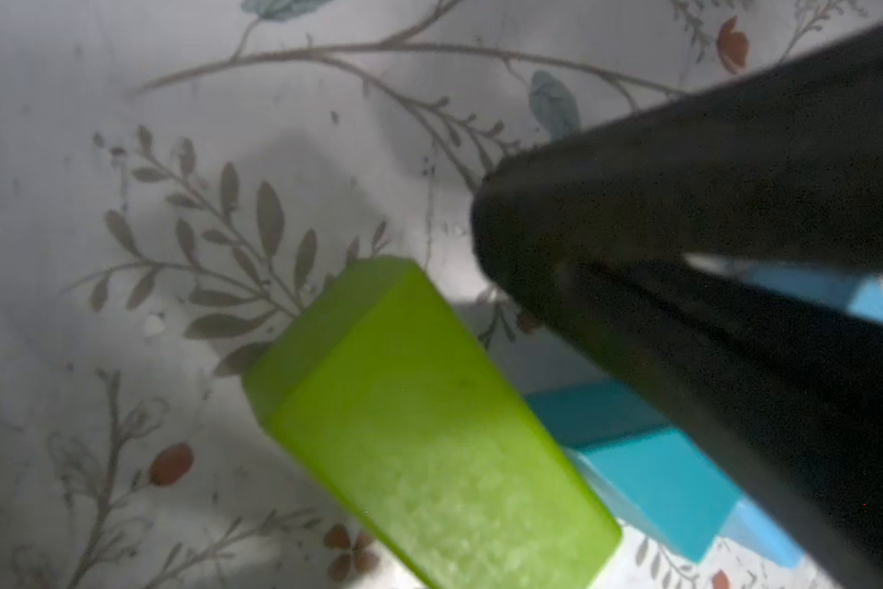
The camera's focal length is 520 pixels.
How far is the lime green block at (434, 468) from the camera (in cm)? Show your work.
True span ≈ 2.8 cm
Edges: (370, 533), (514, 389)
Span in pixels = √((514 - 370)² + (533 - 389)²) = 204 px
Depth = focal length × true span / span in pixels = 520 × 2.8 / 204 = 7.1 cm
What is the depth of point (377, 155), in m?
0.094
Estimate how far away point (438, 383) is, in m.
0.071
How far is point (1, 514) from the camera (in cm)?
7.8
